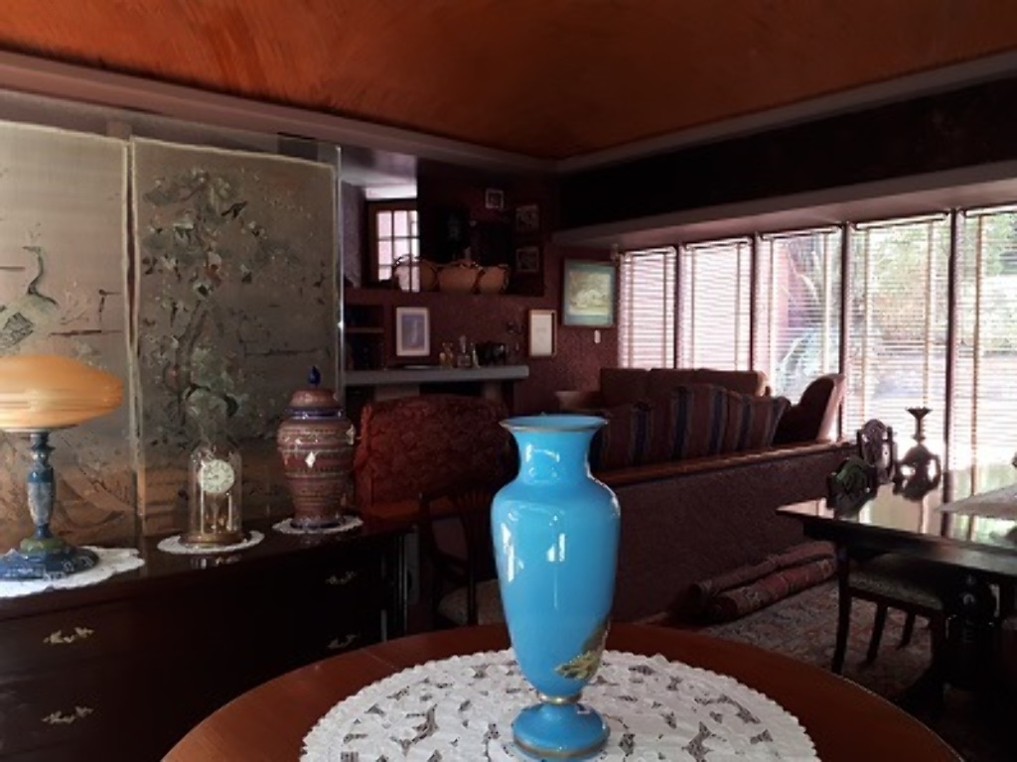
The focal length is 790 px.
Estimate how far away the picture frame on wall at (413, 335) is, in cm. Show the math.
Edges: (412, 307), (412, 357)
Actual size: about 38.4 cm
Size in pixels = 357 - 307 = 50 px
Depth = focal length * actual size / size in pixels = 790 * 38.4 / 50 = 606.7 cm
